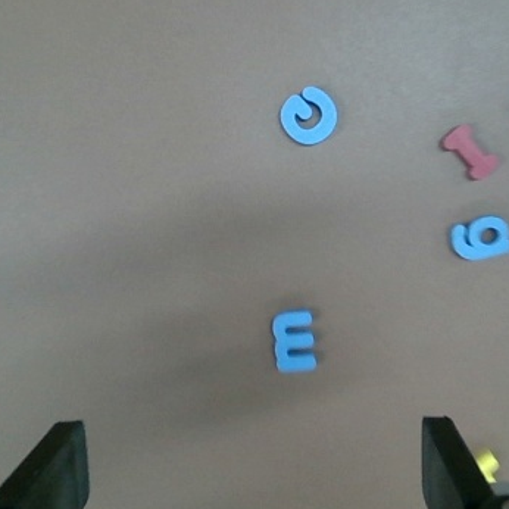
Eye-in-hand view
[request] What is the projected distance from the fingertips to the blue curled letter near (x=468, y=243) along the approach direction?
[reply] About 18.3 cm, forward only.
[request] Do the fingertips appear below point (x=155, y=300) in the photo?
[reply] Yes.
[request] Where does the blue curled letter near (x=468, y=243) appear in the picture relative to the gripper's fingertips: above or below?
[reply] In the picture, the blue curled letter near (x=468, y=243) is above the gripper's fingertips.
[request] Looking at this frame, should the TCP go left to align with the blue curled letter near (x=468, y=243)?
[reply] no
